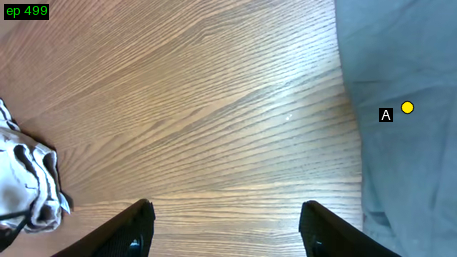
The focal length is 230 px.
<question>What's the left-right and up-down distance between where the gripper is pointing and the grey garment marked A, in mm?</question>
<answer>161 millimetres to the right and 3 millimetres up.</answer>
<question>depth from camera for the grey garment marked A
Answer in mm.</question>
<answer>Roughly 205 millimetres from the viewpoint.</answer>
